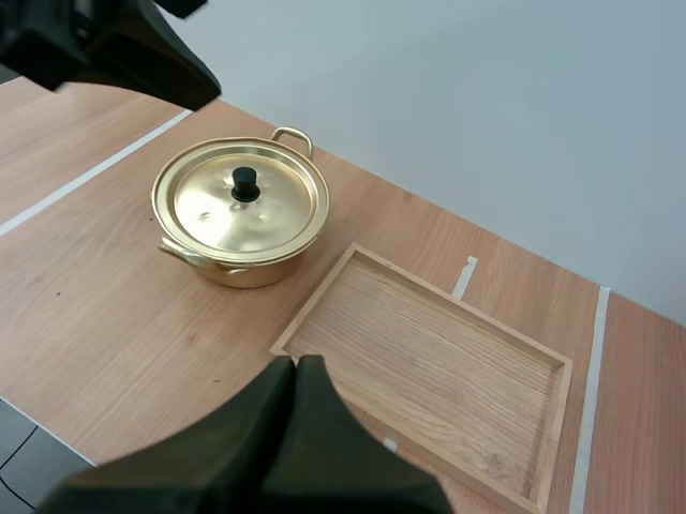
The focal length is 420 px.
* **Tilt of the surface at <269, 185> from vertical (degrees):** 80
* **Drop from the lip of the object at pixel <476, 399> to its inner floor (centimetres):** 1.6
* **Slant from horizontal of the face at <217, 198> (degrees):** 10
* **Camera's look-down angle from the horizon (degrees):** 51
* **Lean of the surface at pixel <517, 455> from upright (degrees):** 90
